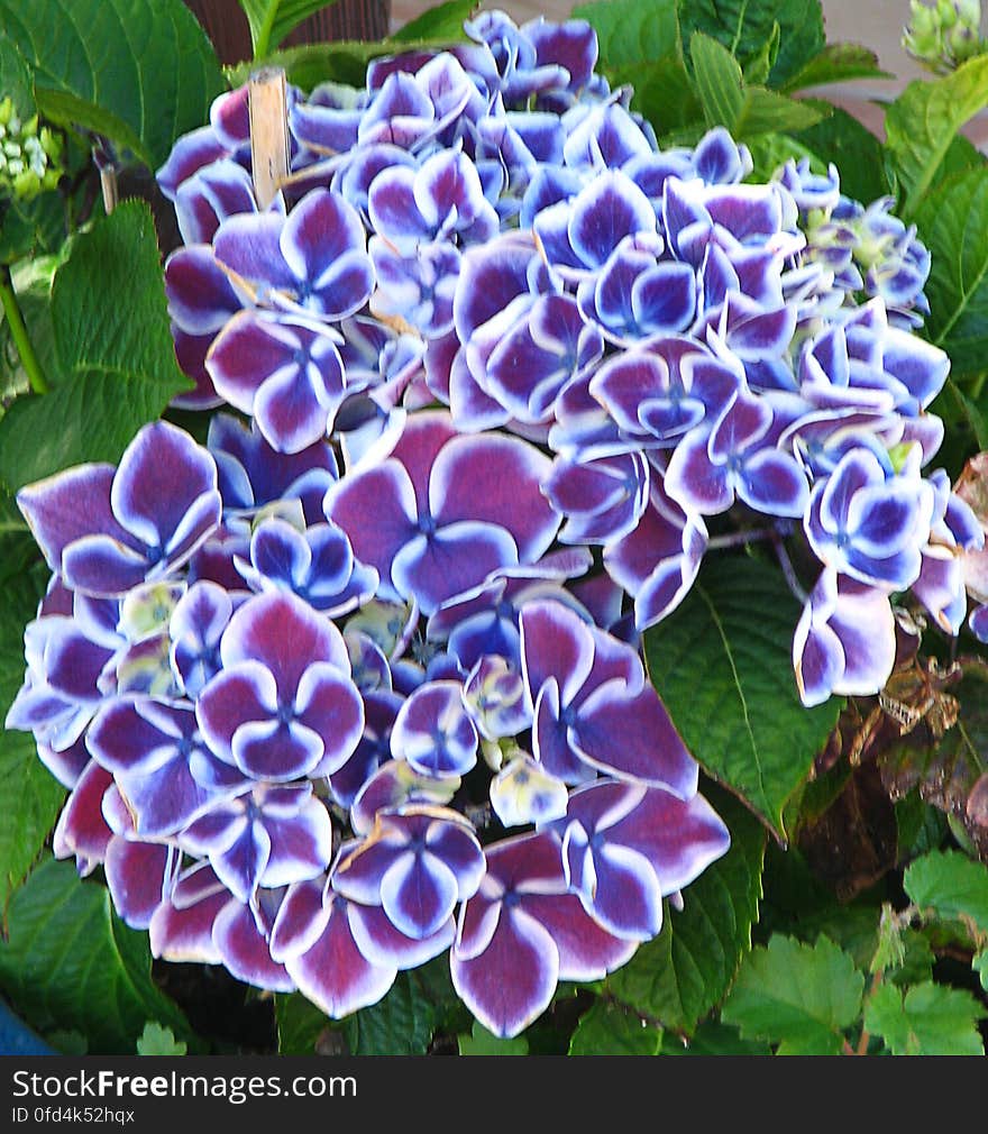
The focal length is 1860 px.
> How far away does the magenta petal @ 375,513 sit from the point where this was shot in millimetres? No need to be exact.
about 509 mm
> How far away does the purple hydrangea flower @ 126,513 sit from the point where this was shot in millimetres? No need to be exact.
about 514 mm
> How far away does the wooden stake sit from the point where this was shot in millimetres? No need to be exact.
about 542 mm
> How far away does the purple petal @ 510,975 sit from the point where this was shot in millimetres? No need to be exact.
about 528 mm
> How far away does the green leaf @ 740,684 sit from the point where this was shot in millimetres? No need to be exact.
about 523 mm
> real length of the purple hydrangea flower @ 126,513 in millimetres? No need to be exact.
about 53 mm
